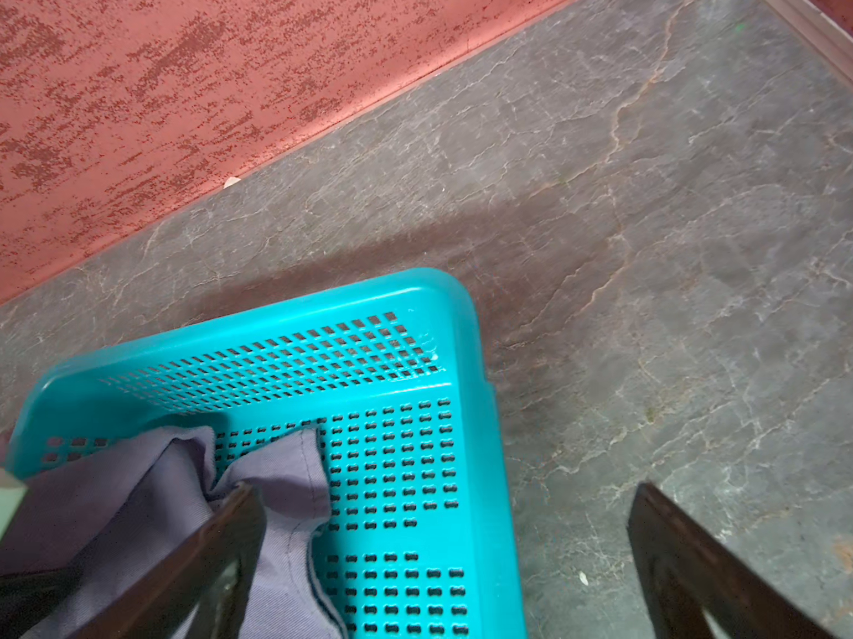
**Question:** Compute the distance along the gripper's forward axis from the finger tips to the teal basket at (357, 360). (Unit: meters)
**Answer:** 0.156

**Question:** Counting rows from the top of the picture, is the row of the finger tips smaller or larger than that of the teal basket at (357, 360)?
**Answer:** larger

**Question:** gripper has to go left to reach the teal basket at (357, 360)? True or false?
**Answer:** true

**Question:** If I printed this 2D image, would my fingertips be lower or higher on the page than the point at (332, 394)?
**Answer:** lower

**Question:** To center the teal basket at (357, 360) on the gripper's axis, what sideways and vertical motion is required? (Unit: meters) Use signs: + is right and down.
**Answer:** -0.062, 0.066

